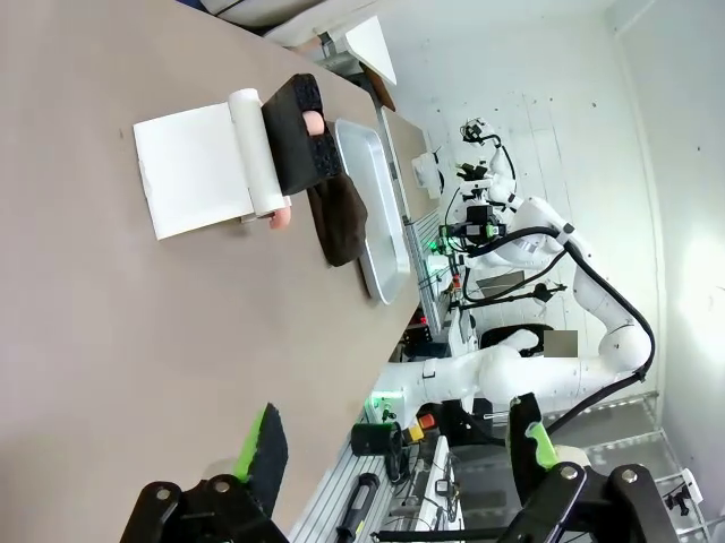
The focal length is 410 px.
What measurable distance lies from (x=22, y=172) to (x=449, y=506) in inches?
49.82

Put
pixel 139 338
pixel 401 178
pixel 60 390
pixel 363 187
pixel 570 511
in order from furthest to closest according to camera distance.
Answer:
pixel 401 178, pixel 363 187, pixel 139 338, pixel 60 390, pixel 570 511

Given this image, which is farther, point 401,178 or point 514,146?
point 514,146

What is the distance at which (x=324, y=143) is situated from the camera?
28.7 cm

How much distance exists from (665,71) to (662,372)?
301.9 centimetres

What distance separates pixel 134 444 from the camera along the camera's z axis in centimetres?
24.8

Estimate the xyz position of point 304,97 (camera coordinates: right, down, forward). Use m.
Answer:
(-0.043, -0.132, 0.279)

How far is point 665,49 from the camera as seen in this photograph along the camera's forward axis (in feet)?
6.877

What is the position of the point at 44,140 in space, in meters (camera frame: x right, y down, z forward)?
(-0.219, -0.094, 0.210)

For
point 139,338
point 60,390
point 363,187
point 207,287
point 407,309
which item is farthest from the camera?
point 407,309

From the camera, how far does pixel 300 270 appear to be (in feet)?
1.762

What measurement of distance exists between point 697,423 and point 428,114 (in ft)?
12.571

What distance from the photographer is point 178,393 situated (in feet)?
0.992

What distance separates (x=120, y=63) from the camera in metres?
0.278

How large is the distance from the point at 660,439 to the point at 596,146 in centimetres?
298.7

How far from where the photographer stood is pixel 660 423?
334.2cm

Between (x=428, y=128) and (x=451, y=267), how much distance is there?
1.957 m

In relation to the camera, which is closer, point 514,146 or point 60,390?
point 60,390

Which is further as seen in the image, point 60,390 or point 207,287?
point 207,287

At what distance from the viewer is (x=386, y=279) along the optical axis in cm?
88.2

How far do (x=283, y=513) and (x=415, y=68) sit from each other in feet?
13.064

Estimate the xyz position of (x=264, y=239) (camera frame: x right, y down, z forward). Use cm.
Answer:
(-11.4, -4.5, 46.7)

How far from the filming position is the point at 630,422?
3.500 m
